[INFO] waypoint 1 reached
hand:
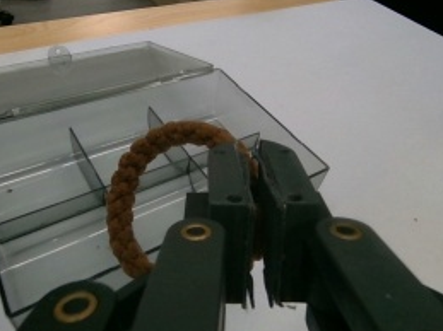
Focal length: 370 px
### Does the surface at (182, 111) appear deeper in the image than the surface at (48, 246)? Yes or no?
yes

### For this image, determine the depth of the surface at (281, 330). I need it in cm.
20.0 cm

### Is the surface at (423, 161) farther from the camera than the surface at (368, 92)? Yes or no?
no

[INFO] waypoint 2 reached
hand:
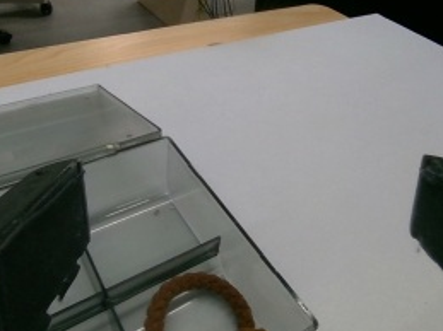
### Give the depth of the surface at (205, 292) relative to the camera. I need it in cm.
18.6 cm

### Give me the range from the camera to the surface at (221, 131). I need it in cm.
28.7 cm

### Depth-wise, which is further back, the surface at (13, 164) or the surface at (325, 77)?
the surface at (325, 77)

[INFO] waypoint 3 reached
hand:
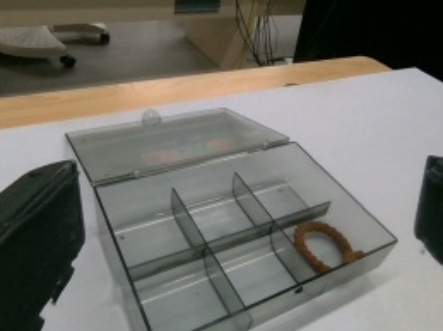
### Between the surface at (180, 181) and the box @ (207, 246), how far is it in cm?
6.5 cm

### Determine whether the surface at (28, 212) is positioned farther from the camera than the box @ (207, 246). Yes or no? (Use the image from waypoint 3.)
no

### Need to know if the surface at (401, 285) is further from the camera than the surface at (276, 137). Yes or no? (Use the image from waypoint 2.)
no

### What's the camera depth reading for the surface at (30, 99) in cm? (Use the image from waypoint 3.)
43.5 cm

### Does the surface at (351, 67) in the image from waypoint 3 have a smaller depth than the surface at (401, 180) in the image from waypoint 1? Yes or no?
no

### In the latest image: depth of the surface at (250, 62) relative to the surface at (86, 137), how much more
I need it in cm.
143.9 cm

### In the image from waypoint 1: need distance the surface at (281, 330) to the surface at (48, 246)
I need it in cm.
13.5 cm

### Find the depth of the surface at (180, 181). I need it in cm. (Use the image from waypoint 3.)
30.1 cm

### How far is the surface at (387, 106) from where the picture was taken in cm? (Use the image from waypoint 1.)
37.7 cm

